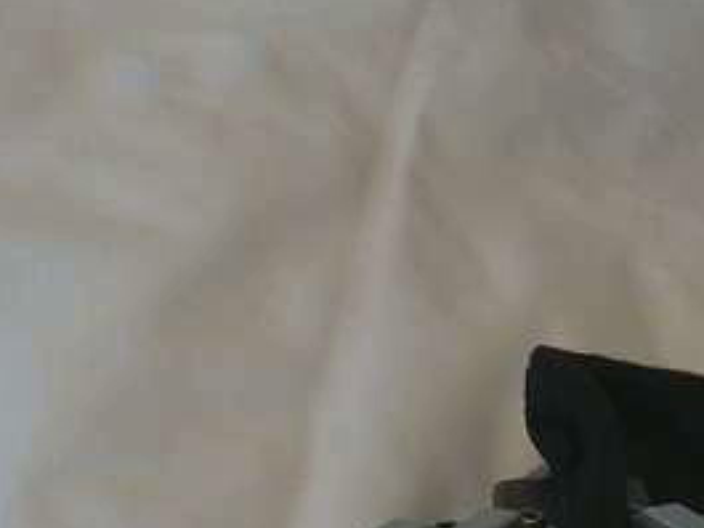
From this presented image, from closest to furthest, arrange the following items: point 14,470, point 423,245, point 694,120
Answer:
1. point 14,470
2. point 423,245
3. point 694,120

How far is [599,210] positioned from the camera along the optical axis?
0.371 metres

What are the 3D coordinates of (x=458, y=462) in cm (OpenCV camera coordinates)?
(2.4, 4.4, 23.3)

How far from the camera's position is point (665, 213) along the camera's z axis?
39.1cm

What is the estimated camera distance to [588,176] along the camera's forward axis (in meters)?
0.389

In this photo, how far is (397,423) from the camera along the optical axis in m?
0.235

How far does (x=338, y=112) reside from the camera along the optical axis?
349 mm

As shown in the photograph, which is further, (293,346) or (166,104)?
(166,104)

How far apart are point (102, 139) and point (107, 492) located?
12.2 cm

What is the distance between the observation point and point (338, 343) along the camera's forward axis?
25.1 centimetres

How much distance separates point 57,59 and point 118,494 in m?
0.168

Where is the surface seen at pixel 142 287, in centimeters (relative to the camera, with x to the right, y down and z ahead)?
(-4.6, 0.5, 24.3)

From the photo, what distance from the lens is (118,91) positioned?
31.6 cm

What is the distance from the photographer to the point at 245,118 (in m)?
0.326

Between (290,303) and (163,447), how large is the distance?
0.058 metres

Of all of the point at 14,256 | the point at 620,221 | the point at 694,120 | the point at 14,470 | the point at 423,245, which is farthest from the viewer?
the point at 694,120

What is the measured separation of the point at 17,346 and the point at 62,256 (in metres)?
0.031

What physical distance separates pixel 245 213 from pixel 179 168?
2.3 centimetres

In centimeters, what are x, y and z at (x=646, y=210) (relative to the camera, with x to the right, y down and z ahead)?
(11.2, -2.0, 38.7)

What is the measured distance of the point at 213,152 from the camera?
0.990 ft

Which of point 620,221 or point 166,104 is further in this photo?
point 620,221

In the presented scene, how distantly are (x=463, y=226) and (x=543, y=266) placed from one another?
0.091ft

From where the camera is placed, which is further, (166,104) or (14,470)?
(166,104)
